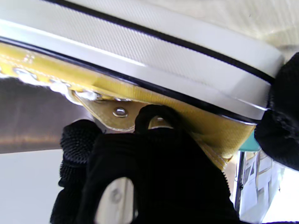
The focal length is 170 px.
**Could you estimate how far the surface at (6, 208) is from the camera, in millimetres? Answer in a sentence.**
In this image, the depth of the surface at (6, 208) is roughly 410 millimetres.

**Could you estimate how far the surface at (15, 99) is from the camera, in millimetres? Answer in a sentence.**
In this image, the depth of the surface at (15, 99) is roughly 419 millimetres.

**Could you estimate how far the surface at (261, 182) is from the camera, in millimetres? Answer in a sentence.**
In this image, the depth of the surface at (261, 182) is roughly 1473 millimetres.

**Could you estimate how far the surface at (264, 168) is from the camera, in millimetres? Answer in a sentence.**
In this image, the depth of the surface at (264, 168) is roughly 1513 millimetres.

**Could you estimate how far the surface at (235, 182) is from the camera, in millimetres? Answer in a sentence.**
In this image, the depth of the surface at (235, 182) is roughly 1068 millimetres.

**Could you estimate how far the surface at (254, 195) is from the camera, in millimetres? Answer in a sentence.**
In this image, the depth of the surface at (254, 195) is roughly 1331 millimetres.

